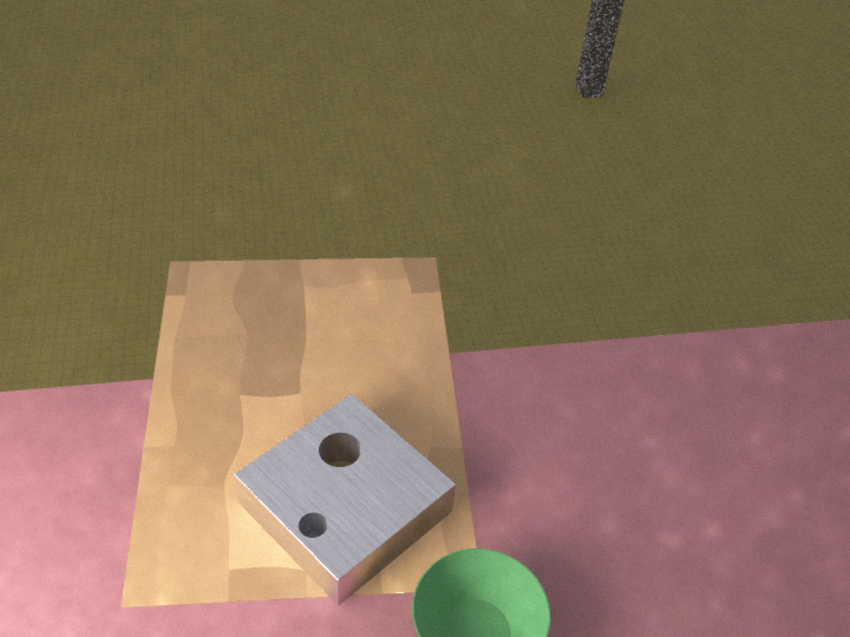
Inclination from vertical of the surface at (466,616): 90°
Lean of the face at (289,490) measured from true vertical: 90°
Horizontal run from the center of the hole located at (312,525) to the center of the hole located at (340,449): 78 millimetres
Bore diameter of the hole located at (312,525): 24 millimetres
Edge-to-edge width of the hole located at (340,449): 37 millimetres
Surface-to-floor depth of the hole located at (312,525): 25 millimetres
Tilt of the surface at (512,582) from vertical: 34°
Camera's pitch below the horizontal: 46°
